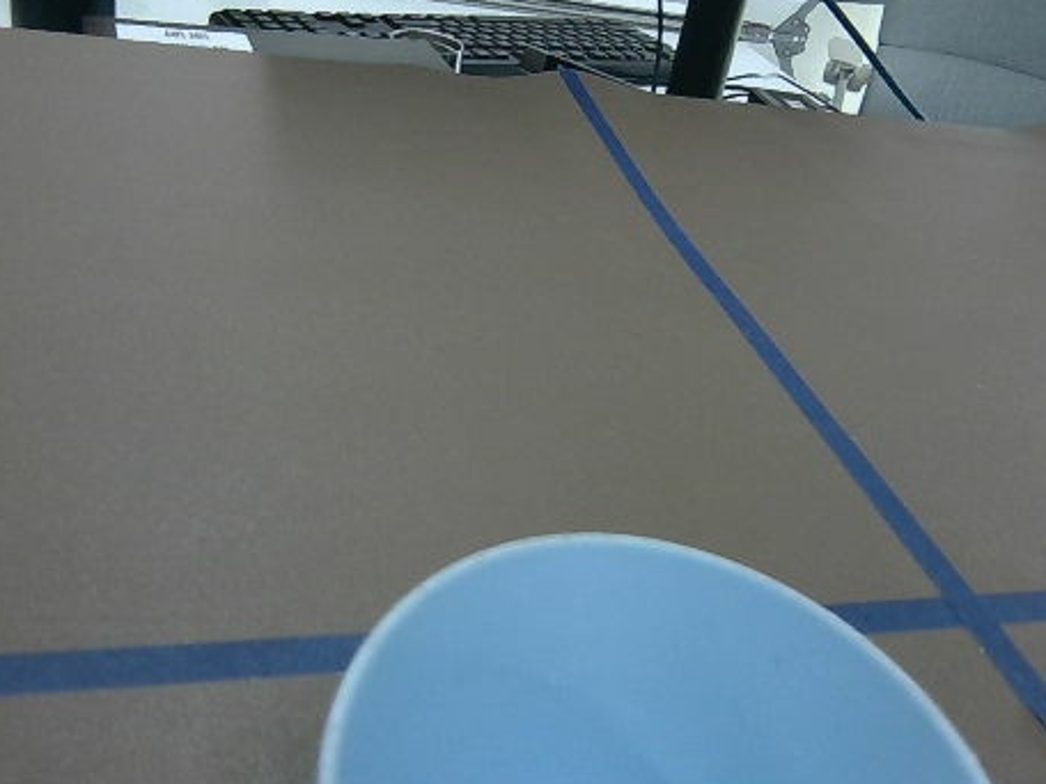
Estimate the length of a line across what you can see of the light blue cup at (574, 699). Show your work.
True size ≈ 7.2 cm
Edges: (336, 699), (927, 699)
Size in the image = 927 - 336 = 591 px
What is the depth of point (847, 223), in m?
0.49
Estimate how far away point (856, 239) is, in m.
0.48
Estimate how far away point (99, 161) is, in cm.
40.5
